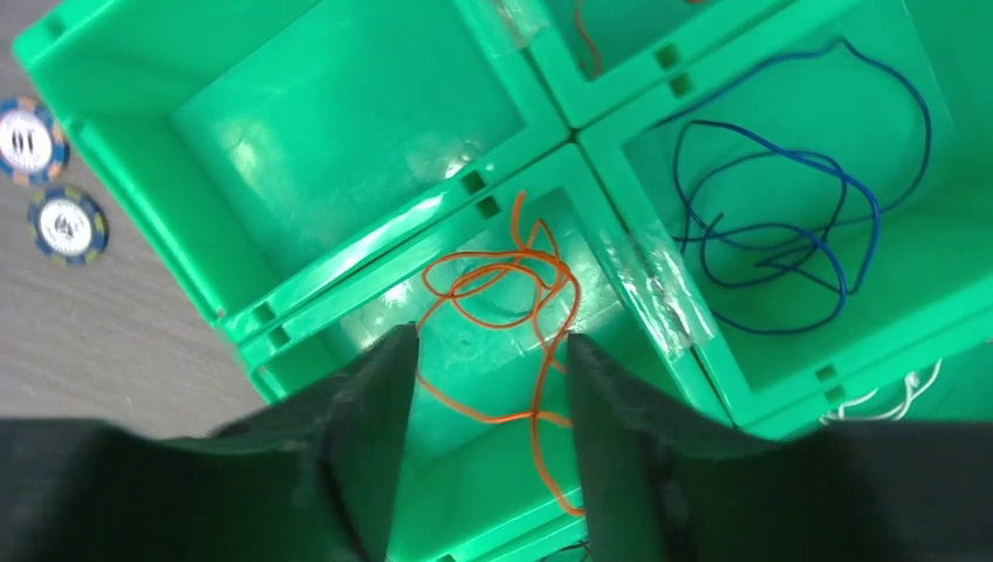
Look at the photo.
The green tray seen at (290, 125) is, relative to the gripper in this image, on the left.
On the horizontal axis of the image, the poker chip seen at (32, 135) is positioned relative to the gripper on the left.
